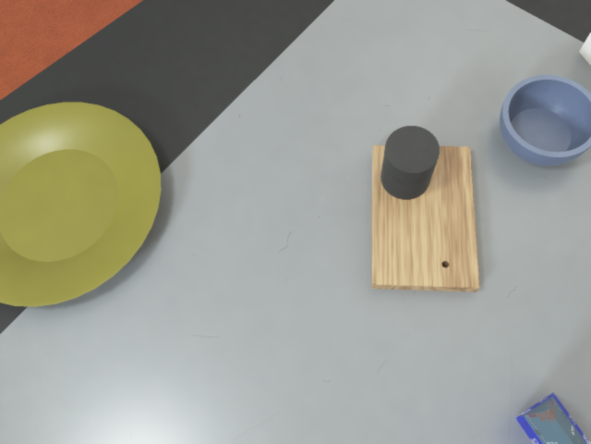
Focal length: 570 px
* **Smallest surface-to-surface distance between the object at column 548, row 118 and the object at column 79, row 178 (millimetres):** 246
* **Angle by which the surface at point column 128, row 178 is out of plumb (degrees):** 67
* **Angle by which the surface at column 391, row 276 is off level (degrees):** 0
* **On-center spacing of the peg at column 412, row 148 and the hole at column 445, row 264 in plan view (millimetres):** 68
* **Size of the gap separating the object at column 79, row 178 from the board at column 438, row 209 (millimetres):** 151
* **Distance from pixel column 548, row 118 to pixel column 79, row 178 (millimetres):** 353
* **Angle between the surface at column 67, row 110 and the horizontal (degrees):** 14
